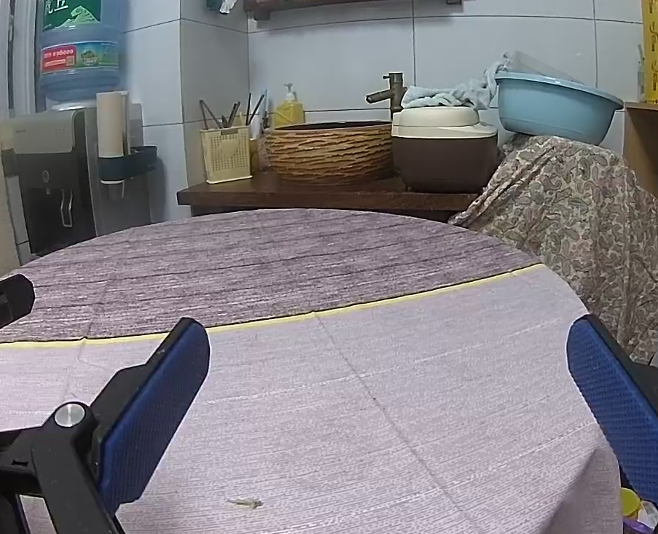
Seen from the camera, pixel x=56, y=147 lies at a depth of 39 inches.
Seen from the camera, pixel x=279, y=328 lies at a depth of 17 inches.
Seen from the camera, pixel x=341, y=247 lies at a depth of 25 inches.
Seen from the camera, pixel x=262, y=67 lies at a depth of 56 inches.
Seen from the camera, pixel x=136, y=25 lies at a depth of 43 inches.
